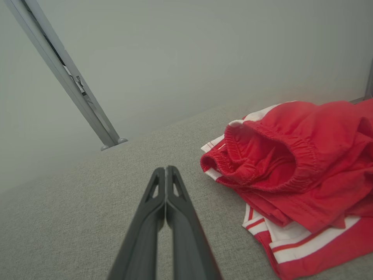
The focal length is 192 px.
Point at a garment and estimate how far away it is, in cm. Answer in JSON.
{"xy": [311, 171], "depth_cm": 15.0}
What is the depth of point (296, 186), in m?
0.158
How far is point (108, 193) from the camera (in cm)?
31.3
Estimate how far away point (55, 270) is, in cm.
23.6
